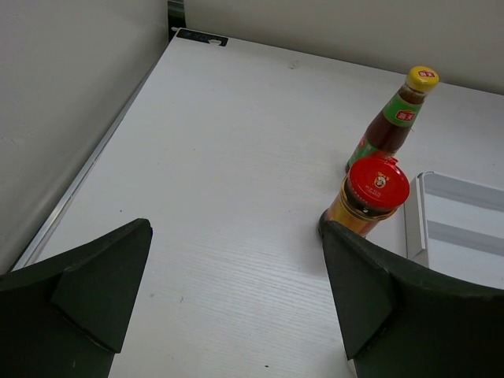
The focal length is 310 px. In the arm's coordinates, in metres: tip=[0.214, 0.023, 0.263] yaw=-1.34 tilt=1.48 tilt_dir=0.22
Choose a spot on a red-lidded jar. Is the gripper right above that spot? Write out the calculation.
Red-lidded jar: at (375, 187)
Spot straight below the gripper: (216, 328)
Gap right in the picture ≈ 0.154 m
Gap up in the picture ≈ 0.116 m
Picture right, in the arm's axes = (cos(yaw), sin(yaw)) = (cos(-1.34), sin(-1.34)) = (0.229, -0.973)
Picture up, in the arm's axes = (-sin(yaw), cos(yaw)) = (0.973, 0.229)
Move = gap right × picture right + gap up × picture up = 0.154 × (0.229, -0.973) + 0.116 × (0.973, 0.229) = (0.148, -0.123) m
New position = tip + move = (0.214, 0.023) + (0.148, -0.123) = (0.362, -0.100) m
Length of the move = √(0.148² + (-0.123)²) = 0.192 m
Lined up (within 0.02 m)? 0.192 ≥ 0.02, so no
